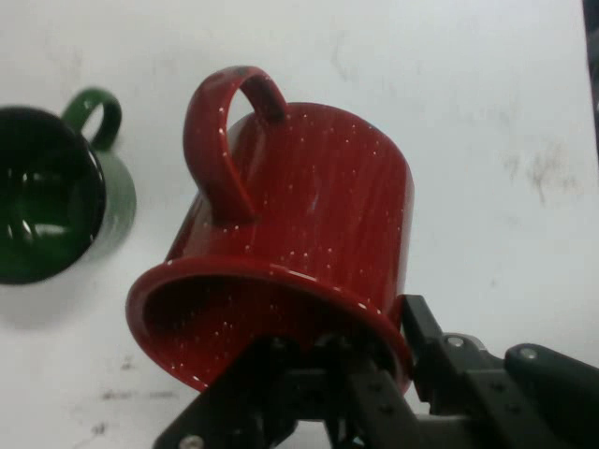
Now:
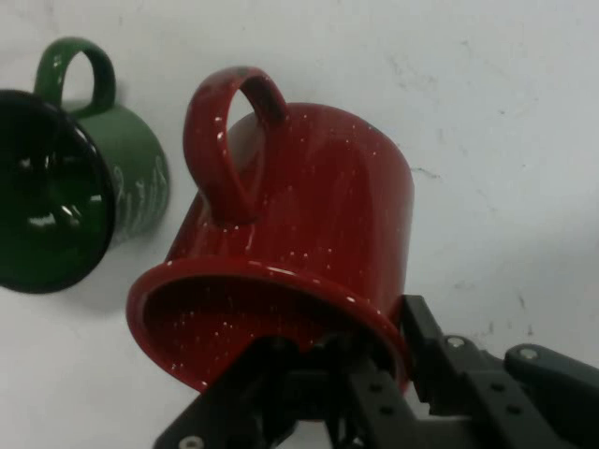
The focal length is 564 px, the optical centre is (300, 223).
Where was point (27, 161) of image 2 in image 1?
[13, 172]
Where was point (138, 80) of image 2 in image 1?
[133, 136]
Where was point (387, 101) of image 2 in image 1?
hidden
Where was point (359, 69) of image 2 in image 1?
hidden
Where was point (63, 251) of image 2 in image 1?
[17, 258]
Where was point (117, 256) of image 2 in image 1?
[55, 280]
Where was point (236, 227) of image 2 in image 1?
moved
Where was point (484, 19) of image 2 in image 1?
[414, 172]
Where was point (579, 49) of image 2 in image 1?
[475, 212]
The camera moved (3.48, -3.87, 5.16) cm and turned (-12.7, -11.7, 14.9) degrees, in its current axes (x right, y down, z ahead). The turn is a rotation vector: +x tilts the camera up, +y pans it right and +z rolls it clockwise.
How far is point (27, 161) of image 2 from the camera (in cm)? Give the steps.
In image 1: (13, 172)
Lens distortion: small
With the camera's turn undone = (13, 172) rotated by (12.7, 11.7, -14.9) degrees = (120, 111)
Shift in x = 120 − 27 = 93 px
Pixels from centre = 120 − 300 = -180 px
Depth = (focal length × move right − pixels from centre × move ahead) ÷ shift = (564 × 3.48 − (-180) × 5.16) ÷ 93 = (1962.72 − (-928.8)) ÷ 93 = 2891.52 ÷ 93 = 31.1 cm
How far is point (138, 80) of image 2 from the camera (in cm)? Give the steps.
In image 1: (133, 136)
Lens distortion: small
With the camera's turn undone = (133, 136) rotated by (12.7, 11.7, -14.9) degrees = (214, 42)
Shift in x = 214 − 138 = 76 px
Pixels from centre = 214 − 300 = -86 px
Depth = (focal length × move right − pixels from centre × move ahead) ÷ shift = (564 × 3.48 − (-86) × 5.16) ÷ 76 = (1962.72 − (-443.76)) ÷ 76 = 2406.48 ÷ 76 = 31.7 cm
